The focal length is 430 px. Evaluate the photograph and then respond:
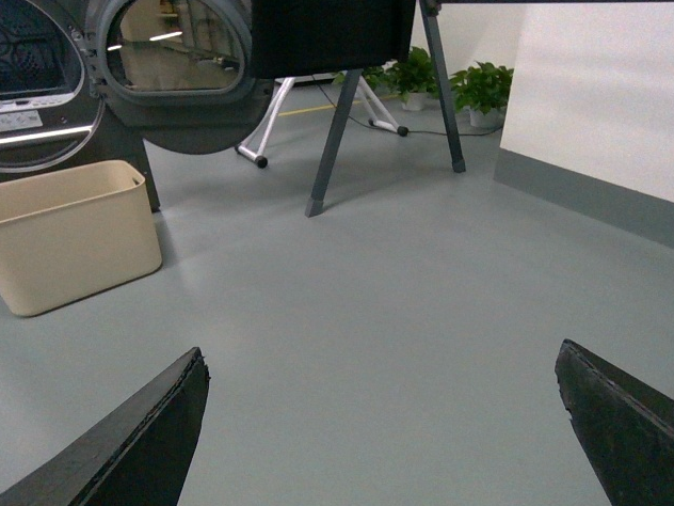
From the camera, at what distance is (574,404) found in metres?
0.09

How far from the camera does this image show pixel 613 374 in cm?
8.4

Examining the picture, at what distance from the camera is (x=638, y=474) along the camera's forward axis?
0.08 m

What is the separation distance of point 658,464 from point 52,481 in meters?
0.10

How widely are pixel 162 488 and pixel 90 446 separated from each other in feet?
0.06

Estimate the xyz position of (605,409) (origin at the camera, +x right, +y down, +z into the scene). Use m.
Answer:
(0.053, 0.031, 0.082)

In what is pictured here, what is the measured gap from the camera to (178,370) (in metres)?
0.09

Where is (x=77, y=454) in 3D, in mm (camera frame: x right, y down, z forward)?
(-41, 32, 67)

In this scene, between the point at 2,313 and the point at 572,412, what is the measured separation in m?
1.17

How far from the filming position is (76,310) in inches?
37.51

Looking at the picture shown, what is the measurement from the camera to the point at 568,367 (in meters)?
0.09

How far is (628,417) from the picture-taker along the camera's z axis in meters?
0.08

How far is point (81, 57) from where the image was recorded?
3.607 ft

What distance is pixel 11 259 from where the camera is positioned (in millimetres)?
880

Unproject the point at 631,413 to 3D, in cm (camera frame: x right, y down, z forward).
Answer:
(5.3, 2.9, 7.6)
